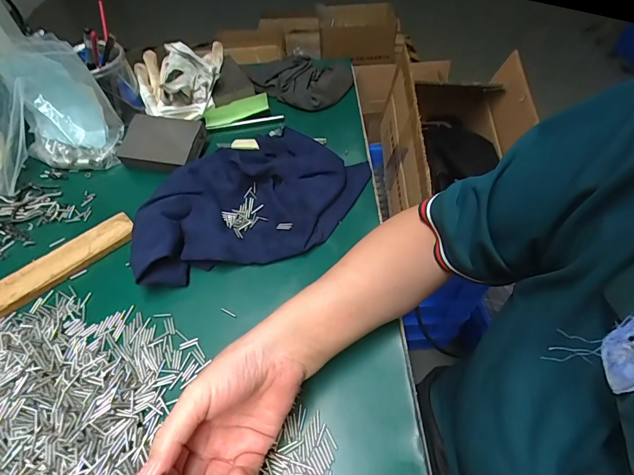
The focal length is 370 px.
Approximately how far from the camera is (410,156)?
62.4 centimetres

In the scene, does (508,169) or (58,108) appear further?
(58,108)

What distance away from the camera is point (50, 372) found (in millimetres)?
333

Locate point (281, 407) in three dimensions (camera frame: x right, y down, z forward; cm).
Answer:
(-2.6, 12.3, 26.8)

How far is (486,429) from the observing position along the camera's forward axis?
0.246 m

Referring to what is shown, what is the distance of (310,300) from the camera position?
0.298 m

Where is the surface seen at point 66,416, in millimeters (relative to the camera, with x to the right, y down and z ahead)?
(-210, 150, 310)

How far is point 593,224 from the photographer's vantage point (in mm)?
204

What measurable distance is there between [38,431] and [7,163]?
32.9 cm

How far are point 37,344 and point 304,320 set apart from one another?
262mm

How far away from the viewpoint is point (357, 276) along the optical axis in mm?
315

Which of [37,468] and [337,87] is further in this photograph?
[337,87]

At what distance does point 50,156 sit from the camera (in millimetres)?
491

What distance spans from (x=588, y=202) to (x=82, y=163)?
54.5cm

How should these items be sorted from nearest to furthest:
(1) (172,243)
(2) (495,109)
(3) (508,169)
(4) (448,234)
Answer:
(3) (508,169), (4) (448,234), (1) (172,243), (2) (495,109)

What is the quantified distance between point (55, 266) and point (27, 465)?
187 mm

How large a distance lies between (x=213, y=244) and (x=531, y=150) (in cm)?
29.8

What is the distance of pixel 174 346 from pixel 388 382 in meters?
0.199

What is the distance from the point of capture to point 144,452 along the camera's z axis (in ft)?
0.962

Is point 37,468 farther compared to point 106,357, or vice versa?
point 106,357

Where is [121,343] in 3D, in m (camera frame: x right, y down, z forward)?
(-0.186, 0.101, 0.352)

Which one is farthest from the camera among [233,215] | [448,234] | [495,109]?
[495,109]

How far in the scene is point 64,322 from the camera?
36.7 centimetres
